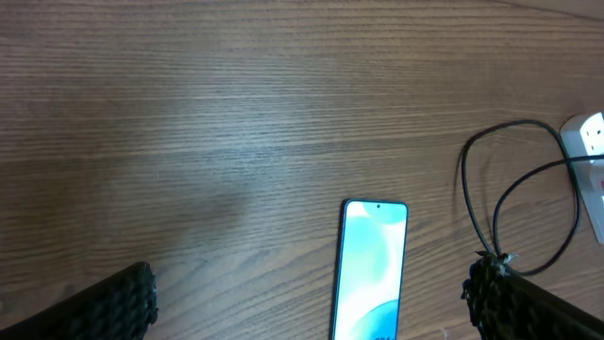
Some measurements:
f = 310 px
camera image wise should i go up or down to be aiming at the phone
Format: JSON
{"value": "down"}

what's the side-to-side gap from the fingers to the phone
(Unit: centimetres) Format: JSON Positive means right.
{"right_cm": 6.6}

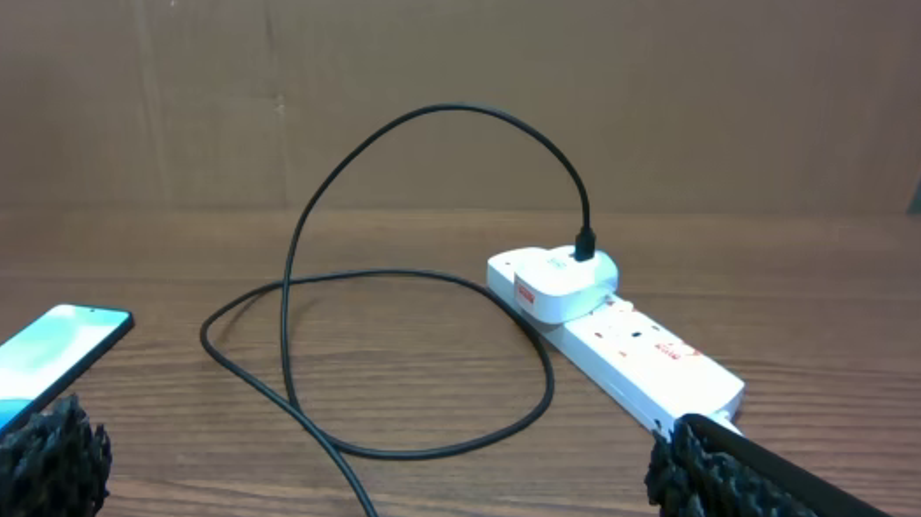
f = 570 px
what's the side-to-side gap from the fingers to the phone
(Unit: centimetres) Format: JSON Use signs: + is right.
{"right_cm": -25.5}

